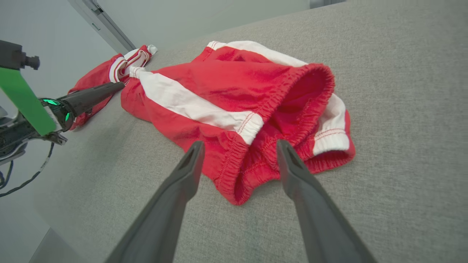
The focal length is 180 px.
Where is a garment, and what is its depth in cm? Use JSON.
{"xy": [246, 98], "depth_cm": 16.4}
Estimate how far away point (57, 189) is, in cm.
32.8
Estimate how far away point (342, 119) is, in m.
0.136
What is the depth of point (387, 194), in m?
0.122
